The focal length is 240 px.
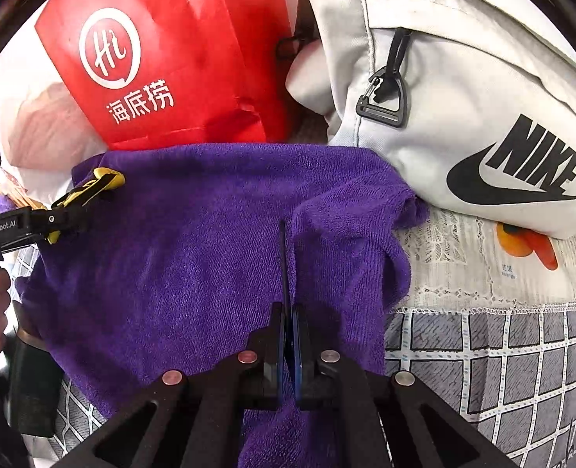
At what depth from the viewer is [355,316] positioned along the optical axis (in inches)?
3.99

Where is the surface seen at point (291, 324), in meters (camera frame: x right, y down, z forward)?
(0.002, 0.042, 0.105)

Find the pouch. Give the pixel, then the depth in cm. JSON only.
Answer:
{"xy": [110, 176], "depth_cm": 18.5}

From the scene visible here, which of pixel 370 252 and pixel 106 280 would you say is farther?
pixel 106 280

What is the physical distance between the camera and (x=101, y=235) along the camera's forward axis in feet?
0.635

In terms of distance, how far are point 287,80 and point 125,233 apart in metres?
0.195

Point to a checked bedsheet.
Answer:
[497,365]

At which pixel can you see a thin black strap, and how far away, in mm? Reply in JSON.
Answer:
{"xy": [282, 255], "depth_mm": 142}

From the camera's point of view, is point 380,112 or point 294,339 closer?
point 294,339

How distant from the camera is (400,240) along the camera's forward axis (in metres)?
0.152

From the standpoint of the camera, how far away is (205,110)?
16.4 centimetres

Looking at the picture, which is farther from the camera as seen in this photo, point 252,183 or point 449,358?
point 252,183

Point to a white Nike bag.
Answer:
(478,98)

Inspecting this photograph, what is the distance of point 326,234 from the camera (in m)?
0.136

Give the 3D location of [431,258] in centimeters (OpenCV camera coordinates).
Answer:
(9.6, 1.5, 14.0)

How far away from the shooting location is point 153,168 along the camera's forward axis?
0.673ft

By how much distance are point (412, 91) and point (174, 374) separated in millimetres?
175

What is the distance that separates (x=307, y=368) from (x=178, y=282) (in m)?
0.120

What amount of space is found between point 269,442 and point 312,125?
10.07 inches

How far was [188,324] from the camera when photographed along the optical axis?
0.450ft

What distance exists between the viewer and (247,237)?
16.7 cm

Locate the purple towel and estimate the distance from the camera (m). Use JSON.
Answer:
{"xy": [204, 247], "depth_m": 0.168}
